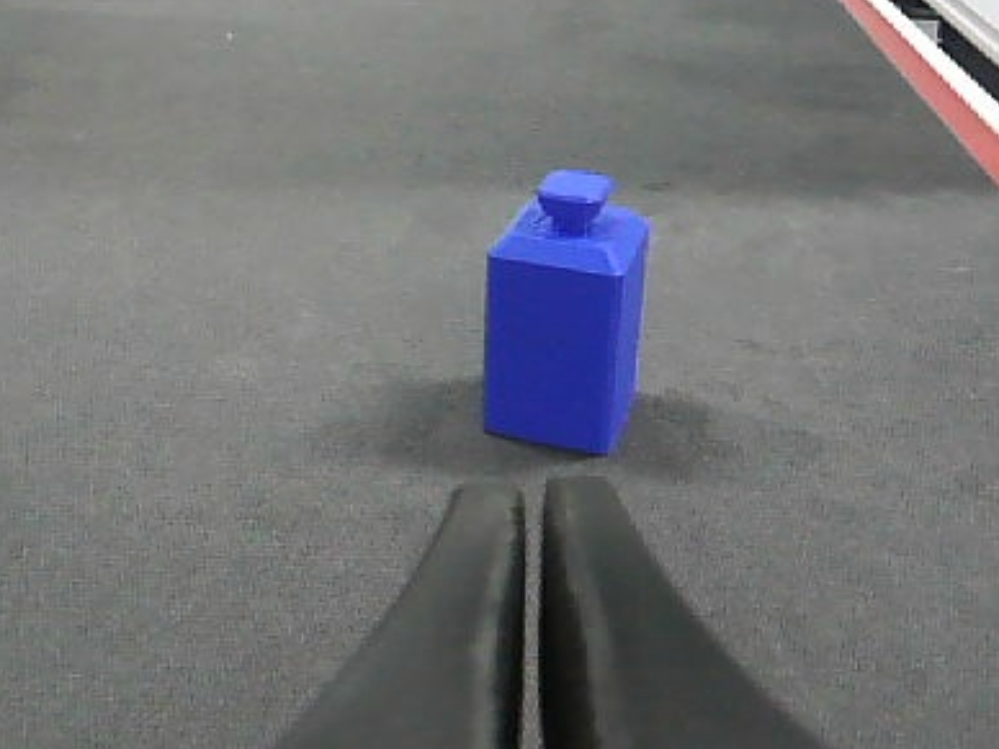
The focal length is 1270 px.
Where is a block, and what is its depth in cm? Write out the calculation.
Pixel: (570, 317)
Edge pixels: (551, 446), (575, 171)
Apparent size = sqrt((575 - 551)**2 + (446 - 171)**2) = 276 px
Physical size ~ 9.3 cm
Distance = focal length * physical size / apparent size = 1270 * 9.3 / 276 = 42.8 cm
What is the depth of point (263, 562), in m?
0.378
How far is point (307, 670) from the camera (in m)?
0.339
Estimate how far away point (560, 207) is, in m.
0.410
